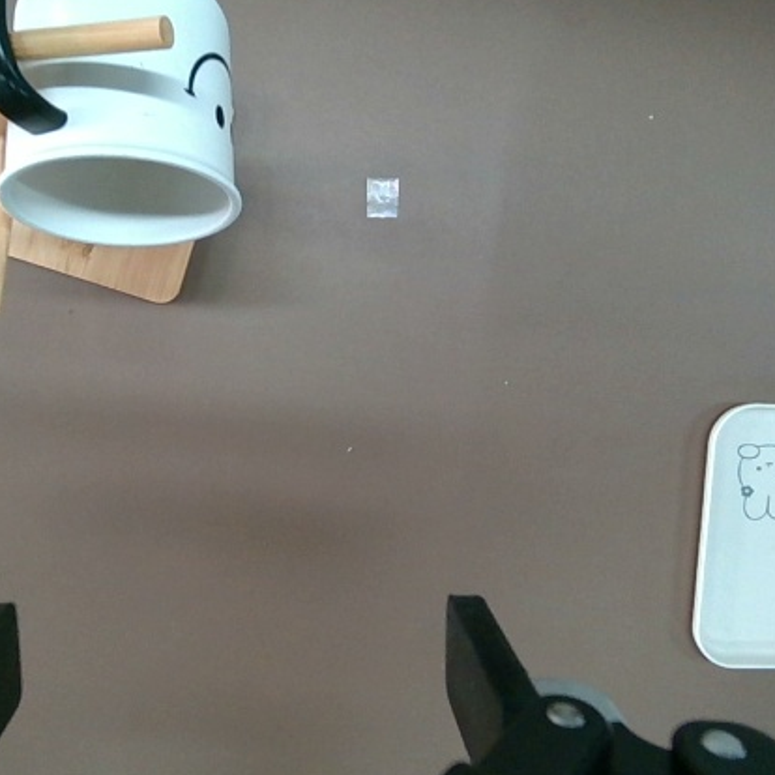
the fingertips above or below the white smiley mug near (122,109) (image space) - below
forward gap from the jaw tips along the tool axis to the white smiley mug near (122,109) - 101 mm
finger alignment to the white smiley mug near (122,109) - left: 46 mm / up: 135 mm
